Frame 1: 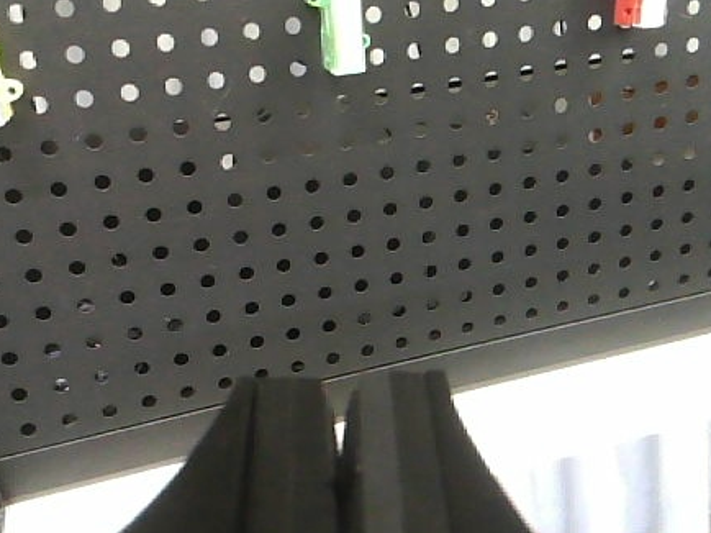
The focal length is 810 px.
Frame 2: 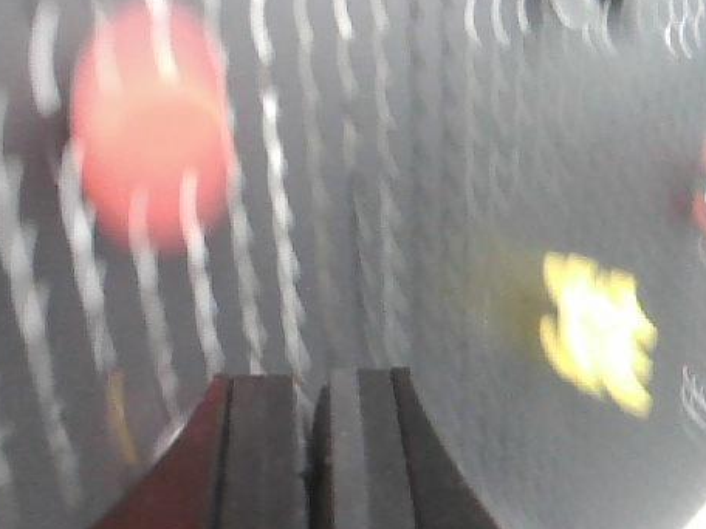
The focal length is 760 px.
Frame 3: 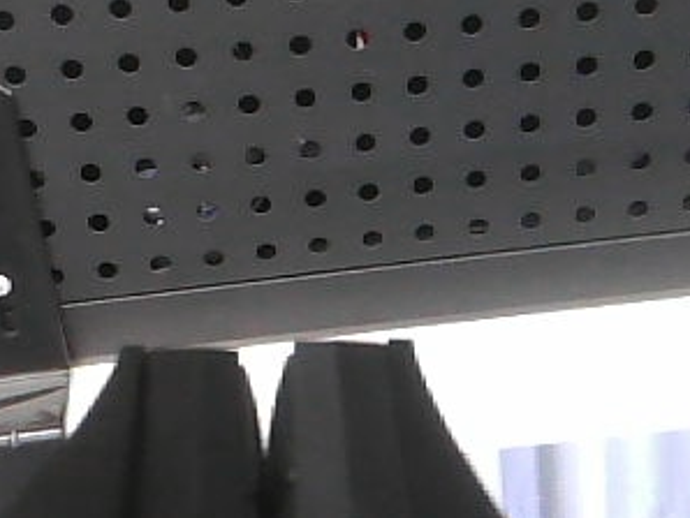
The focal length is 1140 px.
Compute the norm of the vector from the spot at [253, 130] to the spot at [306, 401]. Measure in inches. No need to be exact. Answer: about 9 inches
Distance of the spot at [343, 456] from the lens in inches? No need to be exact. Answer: about 4 inches
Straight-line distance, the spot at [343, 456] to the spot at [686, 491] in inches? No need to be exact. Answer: about 49 inches
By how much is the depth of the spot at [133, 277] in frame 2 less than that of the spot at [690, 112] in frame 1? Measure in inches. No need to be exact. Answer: 6 inches
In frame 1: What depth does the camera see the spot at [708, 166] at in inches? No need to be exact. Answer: about 15 inches
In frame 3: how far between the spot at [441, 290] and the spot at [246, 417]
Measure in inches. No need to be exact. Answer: about 10 inches
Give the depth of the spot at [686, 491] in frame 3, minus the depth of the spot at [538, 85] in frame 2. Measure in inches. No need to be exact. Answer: 38 inches
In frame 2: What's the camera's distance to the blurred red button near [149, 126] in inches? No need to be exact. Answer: about 7 inches
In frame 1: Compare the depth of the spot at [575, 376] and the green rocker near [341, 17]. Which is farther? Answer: the spot at [575, 376]
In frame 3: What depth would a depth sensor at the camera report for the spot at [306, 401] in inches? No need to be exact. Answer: about 4 inches
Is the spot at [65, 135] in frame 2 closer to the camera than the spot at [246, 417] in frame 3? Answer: no
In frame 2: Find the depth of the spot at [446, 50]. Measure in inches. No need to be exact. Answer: about 11 inches
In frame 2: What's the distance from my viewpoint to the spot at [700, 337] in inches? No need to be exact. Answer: about 20 inches
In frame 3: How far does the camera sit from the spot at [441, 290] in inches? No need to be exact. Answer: about 14 inches
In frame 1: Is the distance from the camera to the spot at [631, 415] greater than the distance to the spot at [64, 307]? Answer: yes
